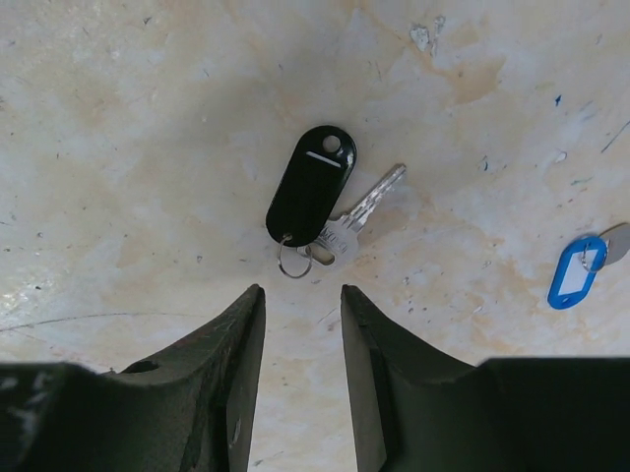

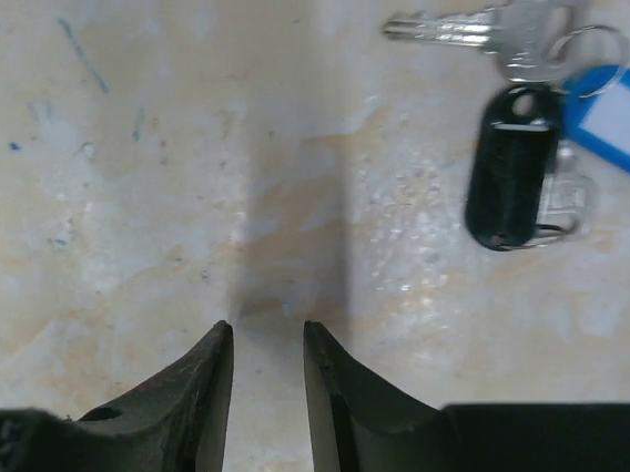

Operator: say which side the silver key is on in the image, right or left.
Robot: right
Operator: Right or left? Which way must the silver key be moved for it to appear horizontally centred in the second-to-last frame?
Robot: left
